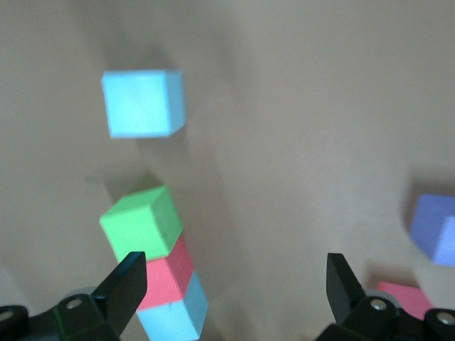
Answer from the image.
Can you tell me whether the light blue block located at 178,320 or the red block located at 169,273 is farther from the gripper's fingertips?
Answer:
the light blue block
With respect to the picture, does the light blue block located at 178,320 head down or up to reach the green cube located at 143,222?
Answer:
up
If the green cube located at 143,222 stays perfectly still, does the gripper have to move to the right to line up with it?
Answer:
nope
